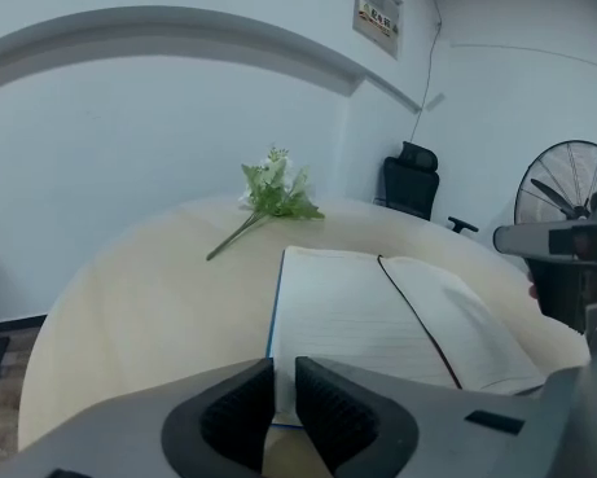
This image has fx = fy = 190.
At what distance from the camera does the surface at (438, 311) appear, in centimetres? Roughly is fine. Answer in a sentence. The range from the camera to the surface at (438, 311) is 18 centimetres.
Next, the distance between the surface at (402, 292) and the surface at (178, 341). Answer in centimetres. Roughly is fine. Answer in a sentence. The straight-line distance between the surface at (402, 292) and the surface at (178, 341) is 22 centimetres.
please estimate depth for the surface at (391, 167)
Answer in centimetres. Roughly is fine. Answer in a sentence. The depth of the surface at (391, 167) is 136 centimetres.
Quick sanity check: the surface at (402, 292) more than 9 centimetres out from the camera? yes
